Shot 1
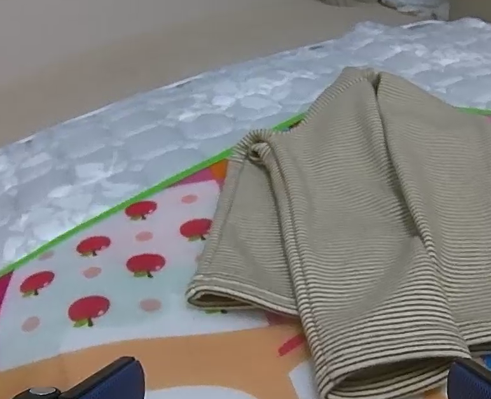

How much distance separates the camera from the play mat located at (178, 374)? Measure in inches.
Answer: Around 10 inches
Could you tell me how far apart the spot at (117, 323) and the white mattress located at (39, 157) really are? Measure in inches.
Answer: Around 14 inches
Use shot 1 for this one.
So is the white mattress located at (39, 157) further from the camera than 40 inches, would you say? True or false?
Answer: False
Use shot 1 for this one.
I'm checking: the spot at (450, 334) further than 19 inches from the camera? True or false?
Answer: False
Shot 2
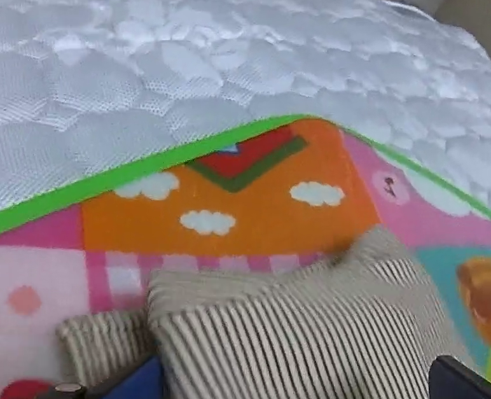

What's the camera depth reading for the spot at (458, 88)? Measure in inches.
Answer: Around 22 inches
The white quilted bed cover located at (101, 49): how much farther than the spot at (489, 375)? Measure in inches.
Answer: Around 3 inches
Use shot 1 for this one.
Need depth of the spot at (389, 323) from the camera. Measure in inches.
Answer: Around 10 inches
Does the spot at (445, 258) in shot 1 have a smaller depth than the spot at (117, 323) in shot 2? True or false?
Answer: False
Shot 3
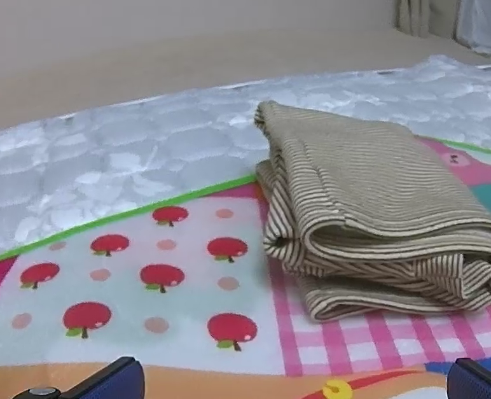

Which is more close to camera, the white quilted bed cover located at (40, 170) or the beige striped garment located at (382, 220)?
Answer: The beige striped garment
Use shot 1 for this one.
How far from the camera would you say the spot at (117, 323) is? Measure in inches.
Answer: Around 12 inches
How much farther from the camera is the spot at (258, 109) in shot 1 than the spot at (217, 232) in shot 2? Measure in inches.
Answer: 14 inches
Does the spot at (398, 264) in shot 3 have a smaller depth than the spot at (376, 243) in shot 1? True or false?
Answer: True
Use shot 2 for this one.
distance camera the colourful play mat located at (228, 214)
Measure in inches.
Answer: Around 11 inches
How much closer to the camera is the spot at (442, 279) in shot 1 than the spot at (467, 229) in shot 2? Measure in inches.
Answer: 2 inches
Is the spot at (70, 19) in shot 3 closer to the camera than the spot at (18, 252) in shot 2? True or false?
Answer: False
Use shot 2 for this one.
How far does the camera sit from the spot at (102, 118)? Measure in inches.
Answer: Around 11 inches
